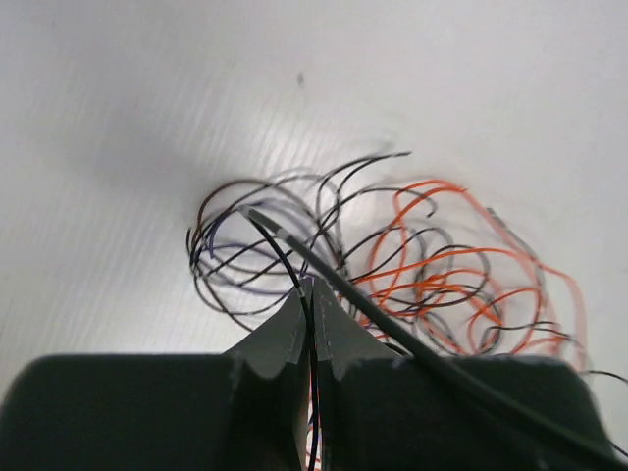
- Point (400,30) and point (110,21): distance?
A. 24 centimetres B. 7 centimetres C. 13 centimetres
- C
- Point (125,65) and point (607,382): distance?
A. 161 centimetres B. 83 centimetres C. 43 centimetres D. 23 centimetres
- C
- Point (133,81) and point (66,229): distance?
A. 3 centimetres B. 7 centimetres C. 1 centimetre D. 2 centimetres
- B
- I'm trying to figure out how much farther back point (607,382) is than point (133,81). Any idea?
A. 17 centimetres B. 11 centimetres
- A
- From where this photo was taken, how far away is point (66,229)?
A. 34 centimetres B. 67 centimetres C. 9 centimetres D. 18 centimetres
- D
- Tell me the distance between the camera and point (125,65).
A. 33 centimetres B. 8 centimetres C. 16 centimetres D. 66 centimetres
- C
- Need depth of point (110,21) from the camera.
A. 31 centimetres B. 16 centimetres C. 22 centimetres
- B
